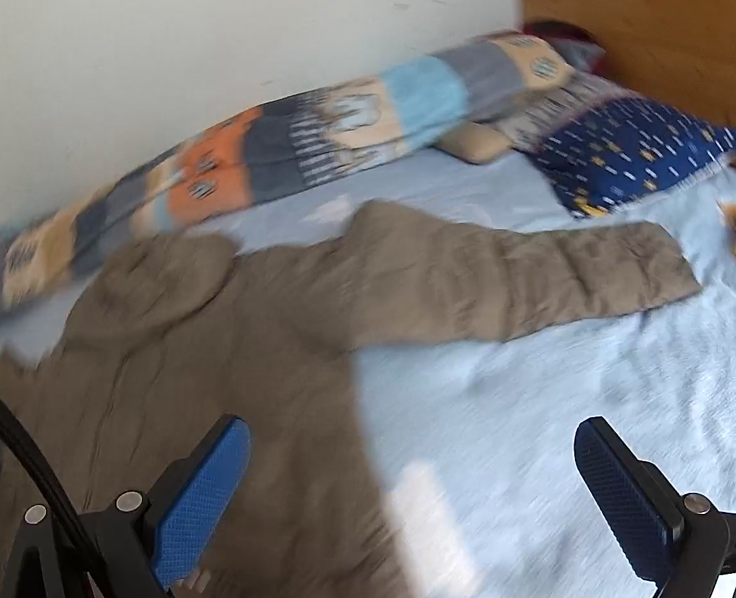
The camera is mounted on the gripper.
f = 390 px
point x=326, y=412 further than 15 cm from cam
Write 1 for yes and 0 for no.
1
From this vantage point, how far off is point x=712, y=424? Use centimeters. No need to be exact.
20 cm, roughly.
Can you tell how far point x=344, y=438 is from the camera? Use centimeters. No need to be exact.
Estimated at 24 cm.
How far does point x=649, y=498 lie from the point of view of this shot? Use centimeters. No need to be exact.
Roughly 6 cm from the viewpoint.
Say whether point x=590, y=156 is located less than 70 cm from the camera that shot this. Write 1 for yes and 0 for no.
1
